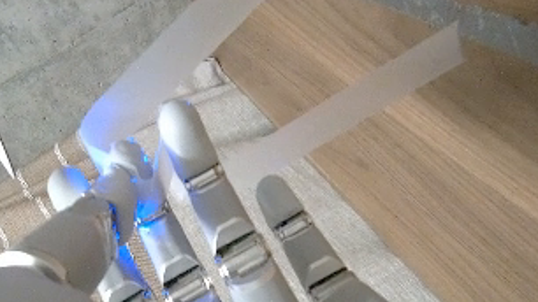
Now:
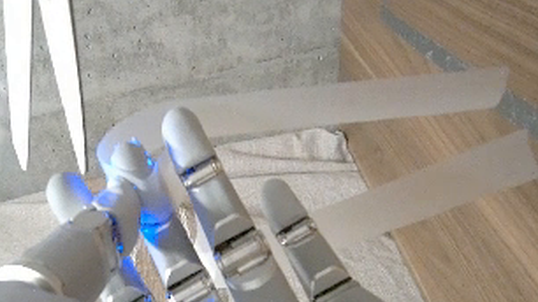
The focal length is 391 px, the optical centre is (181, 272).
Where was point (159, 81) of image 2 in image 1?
[24, 65]
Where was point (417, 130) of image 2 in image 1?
[268, 26]
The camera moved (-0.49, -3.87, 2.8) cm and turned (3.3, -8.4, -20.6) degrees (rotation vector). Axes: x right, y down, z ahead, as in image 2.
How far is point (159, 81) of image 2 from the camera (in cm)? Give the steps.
In image 1: (24, 65)
Lens distortion: small, but non-square pixels can throw off triangulation
Estimated depth ≈ 83.2 cm
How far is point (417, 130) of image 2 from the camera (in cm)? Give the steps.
In image 1: (268, 26)
Lens distortion: small, but non-square pixels can throw off triangulation
Estimated depth ≈ 47.6 cm
